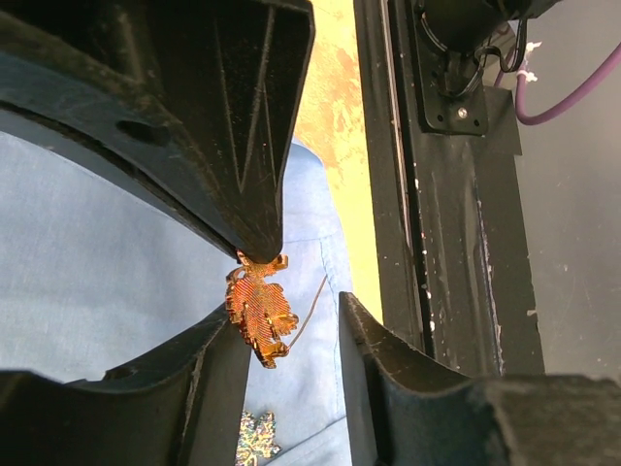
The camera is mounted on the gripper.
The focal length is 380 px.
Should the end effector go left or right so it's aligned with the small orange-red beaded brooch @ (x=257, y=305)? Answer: Left.
